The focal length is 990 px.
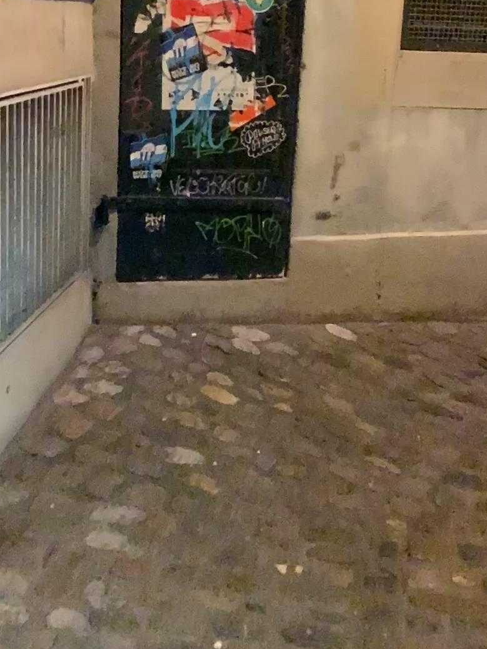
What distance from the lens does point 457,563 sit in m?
2.14

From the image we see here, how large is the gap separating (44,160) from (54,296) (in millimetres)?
409

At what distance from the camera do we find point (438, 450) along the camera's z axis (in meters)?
2.61

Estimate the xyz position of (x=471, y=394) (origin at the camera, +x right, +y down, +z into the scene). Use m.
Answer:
(0.67, 0.21, 2.96)

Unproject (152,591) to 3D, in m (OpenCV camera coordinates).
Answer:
(-0.18, 0.52, 1.99)

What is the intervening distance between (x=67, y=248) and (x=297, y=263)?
0.82m

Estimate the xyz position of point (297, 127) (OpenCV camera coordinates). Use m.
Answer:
(0.18, -0.64, 3.17)

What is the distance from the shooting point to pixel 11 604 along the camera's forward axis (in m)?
1.91

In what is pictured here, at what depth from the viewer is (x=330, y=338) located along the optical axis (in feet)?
10.8

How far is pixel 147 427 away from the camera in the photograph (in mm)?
2602

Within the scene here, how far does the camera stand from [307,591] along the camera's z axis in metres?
2.04

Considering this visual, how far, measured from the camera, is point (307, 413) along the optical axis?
2758 mm

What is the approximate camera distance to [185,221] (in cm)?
317

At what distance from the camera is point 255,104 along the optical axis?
3096 mm

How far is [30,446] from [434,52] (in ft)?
6.15
